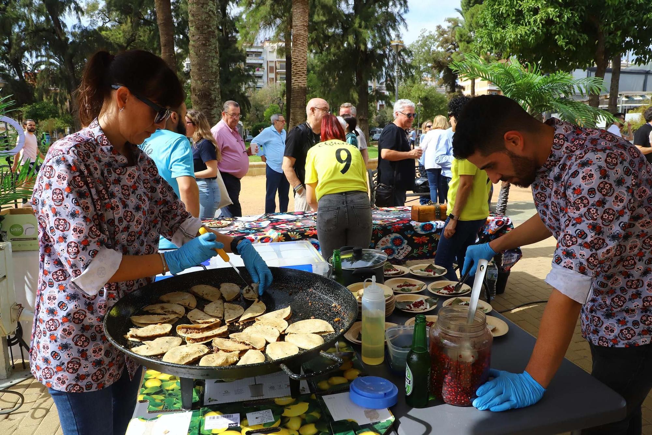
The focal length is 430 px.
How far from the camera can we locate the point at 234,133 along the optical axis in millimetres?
5855

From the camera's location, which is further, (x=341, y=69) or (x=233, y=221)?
(x=341, y=69)

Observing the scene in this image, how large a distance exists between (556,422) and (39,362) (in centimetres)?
156

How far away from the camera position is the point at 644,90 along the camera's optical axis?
98.0 feet

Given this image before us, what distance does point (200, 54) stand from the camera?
22.8ft

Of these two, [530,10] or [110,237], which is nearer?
[110,237]

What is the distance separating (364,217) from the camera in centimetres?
328

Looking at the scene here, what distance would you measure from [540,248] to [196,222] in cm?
594

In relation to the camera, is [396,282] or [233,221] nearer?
[396,282]

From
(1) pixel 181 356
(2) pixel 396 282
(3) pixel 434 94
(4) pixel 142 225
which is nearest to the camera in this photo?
(1) pixel 181 356

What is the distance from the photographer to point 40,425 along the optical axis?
106 inches

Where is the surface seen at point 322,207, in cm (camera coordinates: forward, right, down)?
(327, -3, -7)

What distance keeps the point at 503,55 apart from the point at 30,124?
37.8 ft

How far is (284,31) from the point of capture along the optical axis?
57.2 feet

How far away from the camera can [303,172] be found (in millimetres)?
4930

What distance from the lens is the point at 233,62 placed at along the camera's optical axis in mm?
21062

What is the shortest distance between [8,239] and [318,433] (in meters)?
3.10

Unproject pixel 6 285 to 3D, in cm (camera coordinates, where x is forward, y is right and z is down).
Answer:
(299, -222, 47)

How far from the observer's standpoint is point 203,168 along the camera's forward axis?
4551 millimetres

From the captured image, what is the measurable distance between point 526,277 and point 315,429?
4682 mm

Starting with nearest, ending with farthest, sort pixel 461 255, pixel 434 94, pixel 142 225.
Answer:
pixel 142 225 → pixel 461 255 → pixel 434 94

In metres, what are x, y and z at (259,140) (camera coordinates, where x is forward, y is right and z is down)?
(6.95, -1.08, -1.24)

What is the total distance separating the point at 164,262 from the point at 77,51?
2645cm
